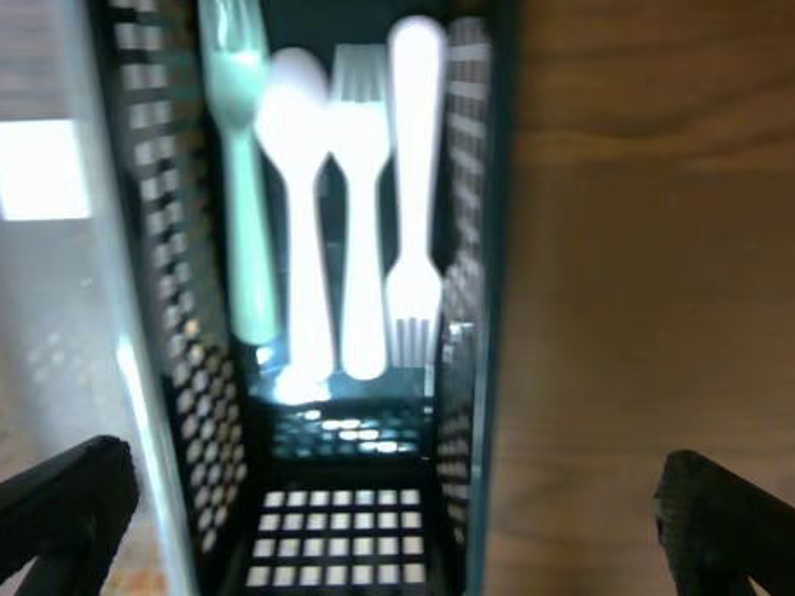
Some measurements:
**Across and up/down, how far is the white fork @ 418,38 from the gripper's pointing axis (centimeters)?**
1.0 cm right / 6.6 cm up

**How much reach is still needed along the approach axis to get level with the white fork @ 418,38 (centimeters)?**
17.8 cm

